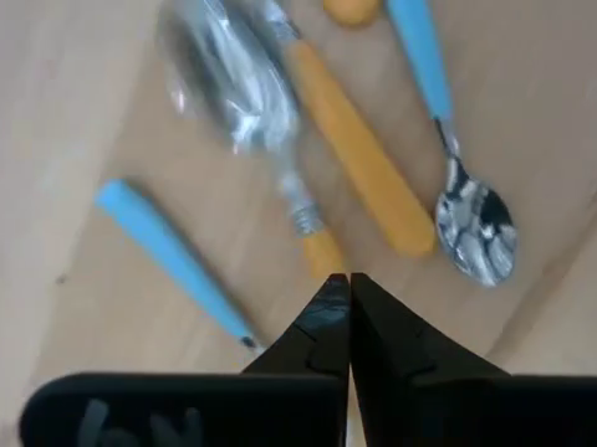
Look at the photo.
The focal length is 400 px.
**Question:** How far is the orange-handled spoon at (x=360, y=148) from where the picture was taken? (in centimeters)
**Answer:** It's roughly 16.0 cm from the lens.

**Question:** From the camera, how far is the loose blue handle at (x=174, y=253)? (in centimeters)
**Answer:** I'd estimate 17.3 cm.

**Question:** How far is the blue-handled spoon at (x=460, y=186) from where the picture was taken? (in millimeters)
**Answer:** Somewhere near 161 mm.

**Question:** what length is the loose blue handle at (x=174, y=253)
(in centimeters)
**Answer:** Maybe 9.0 cm.

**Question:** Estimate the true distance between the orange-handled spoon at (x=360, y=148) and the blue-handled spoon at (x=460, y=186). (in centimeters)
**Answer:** ~4.3 cm

